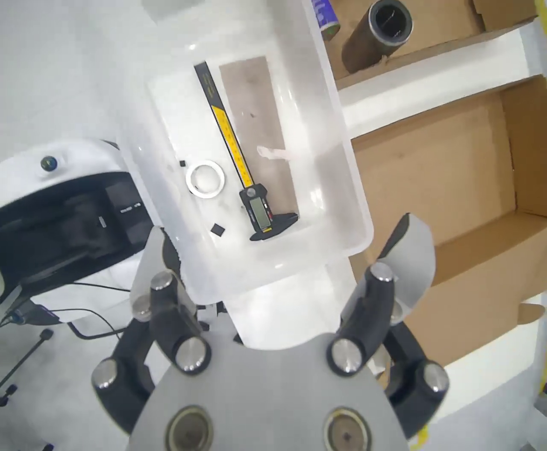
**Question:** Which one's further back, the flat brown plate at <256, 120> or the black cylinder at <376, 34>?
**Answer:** flat brown plate

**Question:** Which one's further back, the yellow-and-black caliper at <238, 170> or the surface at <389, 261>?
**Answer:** yellow-and-black caliper at <238, 170>

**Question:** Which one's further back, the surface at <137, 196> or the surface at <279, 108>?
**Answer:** surface at <137, 196>

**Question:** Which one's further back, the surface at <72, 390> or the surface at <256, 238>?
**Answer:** surface at <72, 390>

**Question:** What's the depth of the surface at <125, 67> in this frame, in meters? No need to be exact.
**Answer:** 0.23

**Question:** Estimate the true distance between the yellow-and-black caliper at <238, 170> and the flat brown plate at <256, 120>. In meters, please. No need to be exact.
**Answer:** 0.07

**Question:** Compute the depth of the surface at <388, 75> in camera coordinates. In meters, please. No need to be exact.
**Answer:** 0.27

